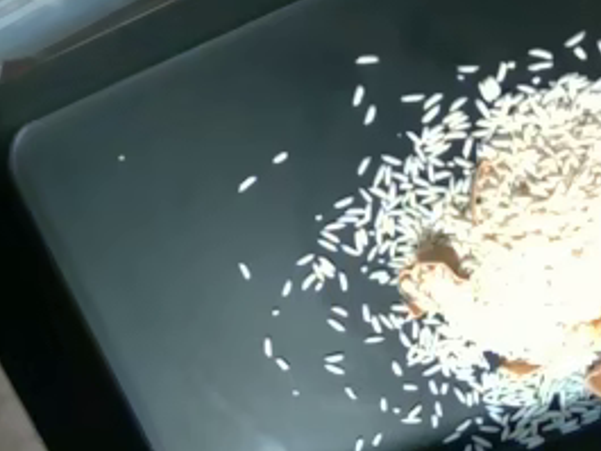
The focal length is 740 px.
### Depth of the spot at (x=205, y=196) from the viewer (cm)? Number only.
24.6

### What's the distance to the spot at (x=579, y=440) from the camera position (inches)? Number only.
9.7

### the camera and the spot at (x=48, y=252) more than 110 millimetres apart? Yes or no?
yes

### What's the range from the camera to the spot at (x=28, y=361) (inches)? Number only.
9.2

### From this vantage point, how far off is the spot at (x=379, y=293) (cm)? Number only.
24.6

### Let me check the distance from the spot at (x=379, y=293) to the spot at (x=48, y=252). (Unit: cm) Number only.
11.5

